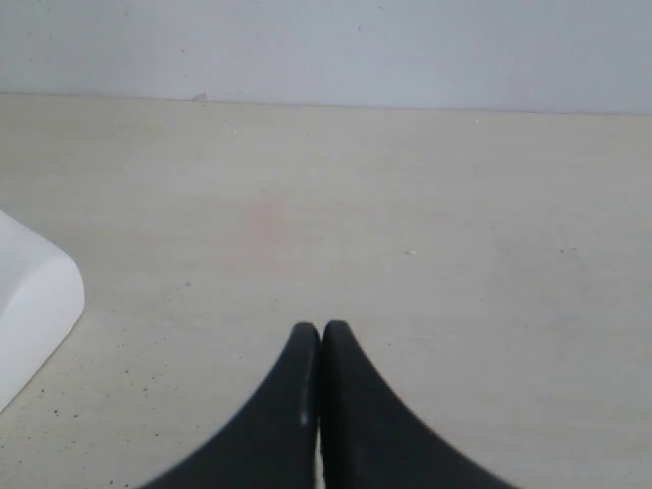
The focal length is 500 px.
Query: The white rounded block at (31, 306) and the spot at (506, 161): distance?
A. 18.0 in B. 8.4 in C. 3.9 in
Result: A
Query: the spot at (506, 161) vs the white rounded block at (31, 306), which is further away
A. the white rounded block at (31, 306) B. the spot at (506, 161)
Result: B
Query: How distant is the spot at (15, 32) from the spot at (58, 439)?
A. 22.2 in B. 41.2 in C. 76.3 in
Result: A
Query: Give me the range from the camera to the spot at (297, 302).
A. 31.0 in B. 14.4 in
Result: B
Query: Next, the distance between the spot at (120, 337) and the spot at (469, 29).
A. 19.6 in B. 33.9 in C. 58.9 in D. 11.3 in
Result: A
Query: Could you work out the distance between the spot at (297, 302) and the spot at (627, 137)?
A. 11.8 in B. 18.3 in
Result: B
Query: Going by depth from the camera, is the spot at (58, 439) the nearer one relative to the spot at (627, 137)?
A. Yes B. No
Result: A
